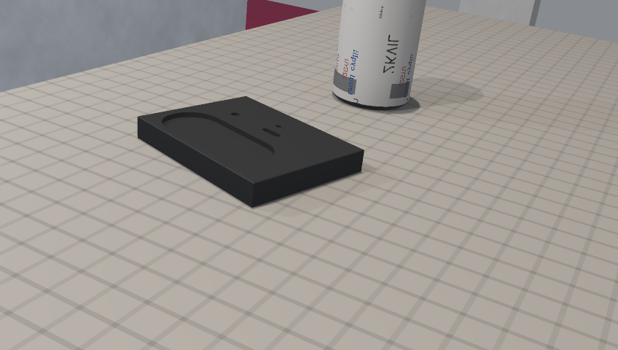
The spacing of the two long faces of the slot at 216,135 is 4.4 cm.
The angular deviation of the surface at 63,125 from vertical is 90°.
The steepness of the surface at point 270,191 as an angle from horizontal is 90°.
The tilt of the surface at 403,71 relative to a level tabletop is 90°.
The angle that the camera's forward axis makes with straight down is 66°.
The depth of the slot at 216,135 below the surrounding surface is 0.4 cm.
